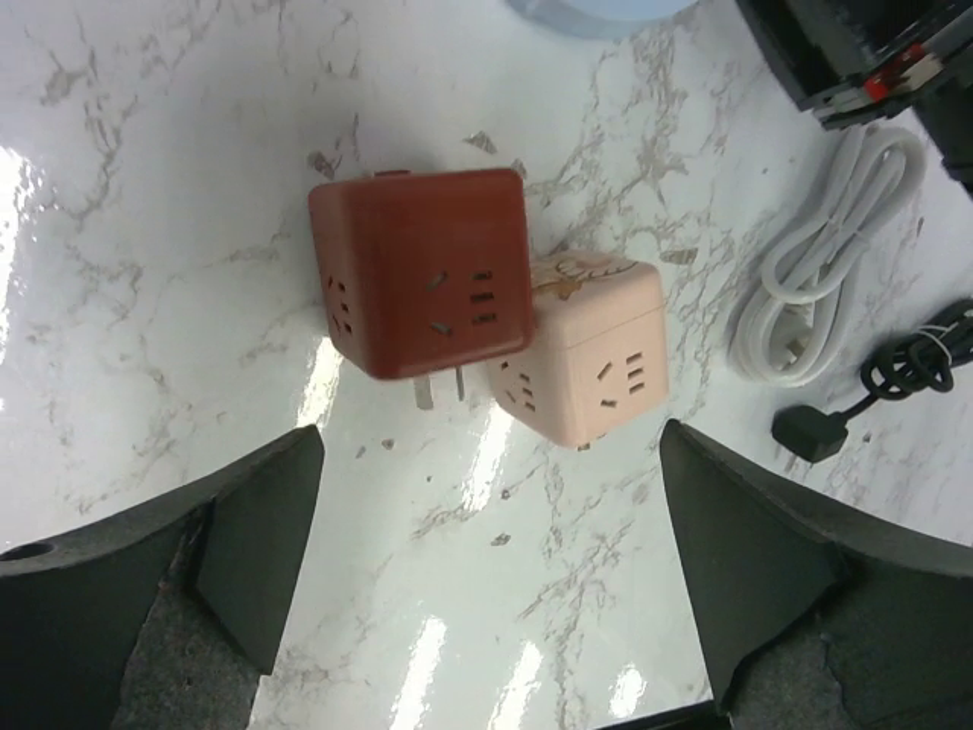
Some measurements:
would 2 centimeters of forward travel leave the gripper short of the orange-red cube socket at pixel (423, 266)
yes

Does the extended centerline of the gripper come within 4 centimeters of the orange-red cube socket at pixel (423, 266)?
yes

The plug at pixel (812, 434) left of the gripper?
no

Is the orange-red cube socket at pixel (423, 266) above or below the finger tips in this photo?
above

